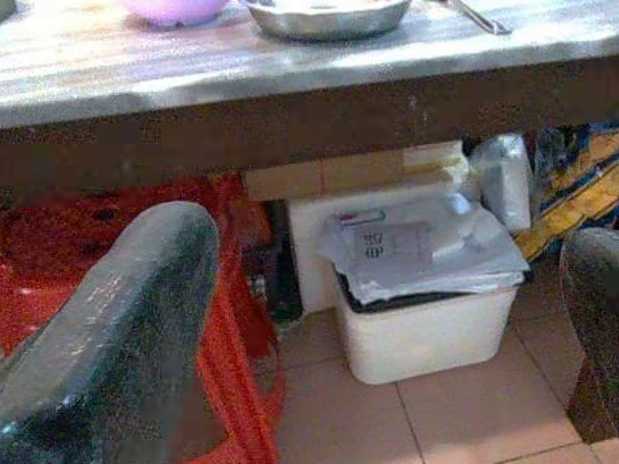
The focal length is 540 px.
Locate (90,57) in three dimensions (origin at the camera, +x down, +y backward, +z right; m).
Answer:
(-0.145, -0.455, -0.181)

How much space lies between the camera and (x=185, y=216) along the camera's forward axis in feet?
0.31

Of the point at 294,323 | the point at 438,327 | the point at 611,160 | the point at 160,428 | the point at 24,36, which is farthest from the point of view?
the point at 294,323

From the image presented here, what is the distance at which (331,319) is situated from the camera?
46.73 inches

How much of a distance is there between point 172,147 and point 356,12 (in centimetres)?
18.3

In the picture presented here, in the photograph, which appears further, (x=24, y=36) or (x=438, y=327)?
(x=438, y=327)

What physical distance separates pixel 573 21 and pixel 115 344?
0.51m

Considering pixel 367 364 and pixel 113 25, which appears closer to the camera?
pixel 113 25

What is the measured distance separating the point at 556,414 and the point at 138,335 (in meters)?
1.04

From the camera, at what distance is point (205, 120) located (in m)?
0.43

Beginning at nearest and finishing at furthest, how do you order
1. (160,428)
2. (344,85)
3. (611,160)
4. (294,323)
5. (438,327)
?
(160,428), (344,85), (611,160), (438,327), (294,323)

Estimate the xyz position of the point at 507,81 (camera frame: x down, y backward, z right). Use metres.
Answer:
(-0.132, -0.452, 0.174)

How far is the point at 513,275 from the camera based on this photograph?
89.9 centimetres

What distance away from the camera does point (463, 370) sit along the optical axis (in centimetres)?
104.2

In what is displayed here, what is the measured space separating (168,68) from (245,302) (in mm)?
588

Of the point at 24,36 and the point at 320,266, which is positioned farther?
the point at 320,266

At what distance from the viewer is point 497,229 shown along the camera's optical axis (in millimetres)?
943

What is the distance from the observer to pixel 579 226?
37.02 inches

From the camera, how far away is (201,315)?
96 mm

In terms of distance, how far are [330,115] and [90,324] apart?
0.40 m

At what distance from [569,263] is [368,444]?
36.27 inches

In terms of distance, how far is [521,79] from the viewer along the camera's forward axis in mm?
454

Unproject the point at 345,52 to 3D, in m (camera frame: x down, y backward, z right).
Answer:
(-0.143, -0.420, 0.029)
